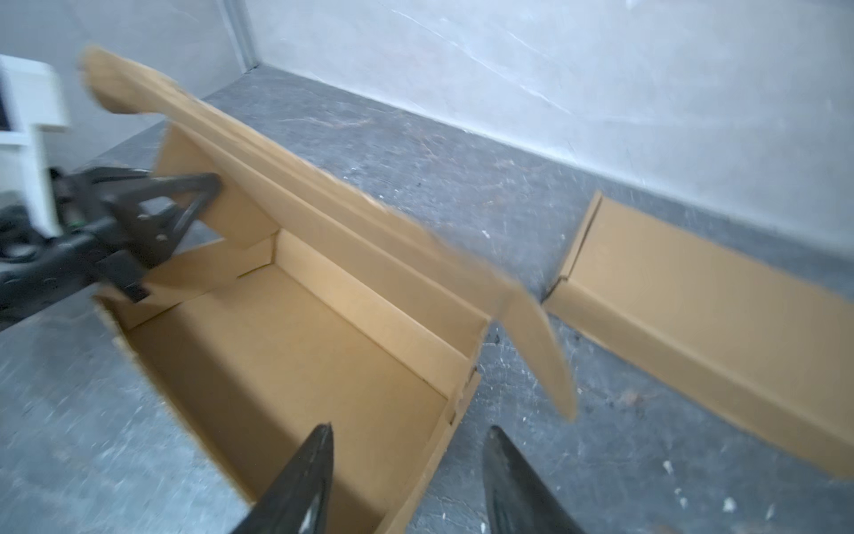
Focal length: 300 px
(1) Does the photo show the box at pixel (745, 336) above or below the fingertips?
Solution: The box at pixel (745, 336) appears above the fingertips in the photo.
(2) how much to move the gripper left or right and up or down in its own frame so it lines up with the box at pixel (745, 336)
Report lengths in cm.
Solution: Move the gripper 32.5 cm to the right and 9.6 cm down.
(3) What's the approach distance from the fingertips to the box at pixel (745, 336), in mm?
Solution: Roughly 162 mm ahead of the tips.
